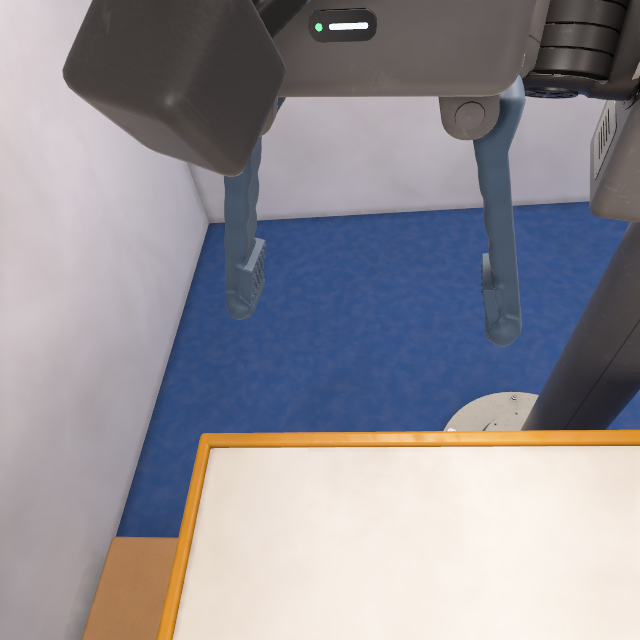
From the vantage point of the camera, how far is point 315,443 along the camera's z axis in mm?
616

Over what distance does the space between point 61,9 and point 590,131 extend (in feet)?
6.289

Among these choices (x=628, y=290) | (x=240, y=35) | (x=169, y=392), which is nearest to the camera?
(x=240, y=35)

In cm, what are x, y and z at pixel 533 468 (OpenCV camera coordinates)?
(26.5, 18.4, 56.9)

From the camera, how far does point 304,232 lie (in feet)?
7.255

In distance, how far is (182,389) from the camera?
1714mm

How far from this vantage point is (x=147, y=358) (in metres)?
1.640

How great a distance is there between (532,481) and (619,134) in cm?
41.1

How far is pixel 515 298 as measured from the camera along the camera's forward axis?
8.27 inches

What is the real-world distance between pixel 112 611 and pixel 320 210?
1753 millimetres

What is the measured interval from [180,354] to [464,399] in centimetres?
108.6

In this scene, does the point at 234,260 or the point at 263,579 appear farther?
the point at 263,579

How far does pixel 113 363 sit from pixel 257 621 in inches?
43.48

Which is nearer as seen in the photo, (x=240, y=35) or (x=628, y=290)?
(x=240, y=35)

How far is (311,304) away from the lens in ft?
6.282

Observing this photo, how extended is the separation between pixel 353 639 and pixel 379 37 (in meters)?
0.542

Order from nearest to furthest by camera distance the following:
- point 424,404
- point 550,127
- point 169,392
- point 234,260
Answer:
point 234,260 → point 424,404 → point 169,392 → point 550,127

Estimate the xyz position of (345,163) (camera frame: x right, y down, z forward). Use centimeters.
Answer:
(11.3, -69.6, 203.9)

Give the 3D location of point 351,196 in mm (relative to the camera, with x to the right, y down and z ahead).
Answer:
(149, -585, 2173)

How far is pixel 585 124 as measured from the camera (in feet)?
6.096

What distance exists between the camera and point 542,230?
2050mm

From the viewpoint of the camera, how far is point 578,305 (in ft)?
5.805

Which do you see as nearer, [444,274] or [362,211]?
[444,274]
